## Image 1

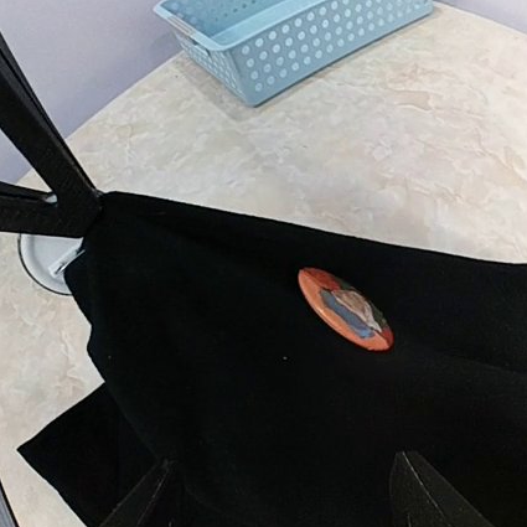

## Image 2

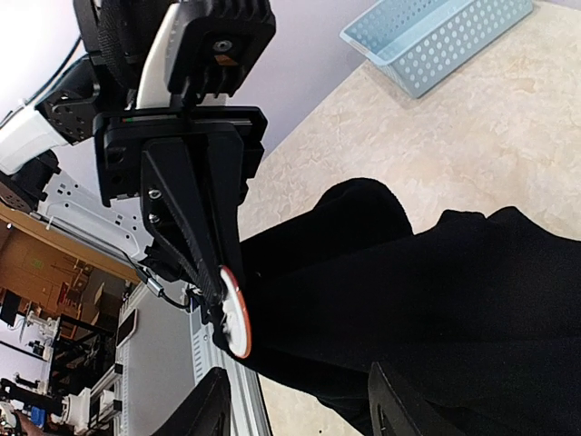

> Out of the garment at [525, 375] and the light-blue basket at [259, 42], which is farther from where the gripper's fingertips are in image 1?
the light-blue basket
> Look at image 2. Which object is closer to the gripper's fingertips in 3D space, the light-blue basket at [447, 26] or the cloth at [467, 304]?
the cloth
